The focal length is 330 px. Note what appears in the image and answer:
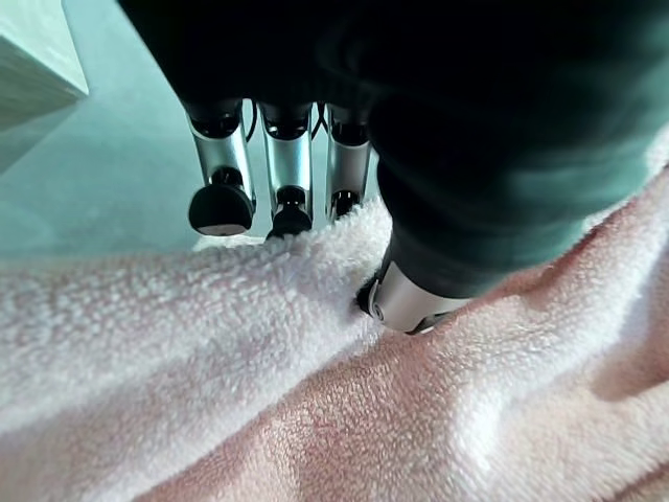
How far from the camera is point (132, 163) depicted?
0.554ft

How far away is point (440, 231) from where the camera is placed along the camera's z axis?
6.6 centimetres

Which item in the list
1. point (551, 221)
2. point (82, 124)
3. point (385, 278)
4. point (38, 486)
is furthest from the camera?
point (82, 124)

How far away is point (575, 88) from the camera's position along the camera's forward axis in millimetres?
42

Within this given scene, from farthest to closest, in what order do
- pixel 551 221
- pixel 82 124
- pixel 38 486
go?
pixel 82 124
pixel 38 486
pixel 551 221

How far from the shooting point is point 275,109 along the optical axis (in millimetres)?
134

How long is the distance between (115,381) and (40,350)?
0.085 feet

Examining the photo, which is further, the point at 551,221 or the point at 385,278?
the point at 385,278

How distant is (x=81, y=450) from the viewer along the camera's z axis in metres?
0.12

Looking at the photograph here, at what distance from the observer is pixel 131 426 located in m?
0.12

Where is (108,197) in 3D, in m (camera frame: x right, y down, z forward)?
(-0.120, -0.037, 0.169)

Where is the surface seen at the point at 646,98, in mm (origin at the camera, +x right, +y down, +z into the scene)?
(40, -22, 42)

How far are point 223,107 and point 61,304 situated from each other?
9.1cm

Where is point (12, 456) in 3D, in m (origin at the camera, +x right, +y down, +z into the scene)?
(-0.117, 0.067, 0.114)

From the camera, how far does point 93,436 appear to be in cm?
12.3

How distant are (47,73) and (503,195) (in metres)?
0.18

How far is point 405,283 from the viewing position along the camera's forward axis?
0.09 metres

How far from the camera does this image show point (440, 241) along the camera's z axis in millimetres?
68

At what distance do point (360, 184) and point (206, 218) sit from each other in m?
0.07

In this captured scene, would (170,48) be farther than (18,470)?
No

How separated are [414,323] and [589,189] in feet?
0.17

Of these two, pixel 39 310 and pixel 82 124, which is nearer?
pixel 39 310

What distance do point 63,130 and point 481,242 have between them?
0.20 meters
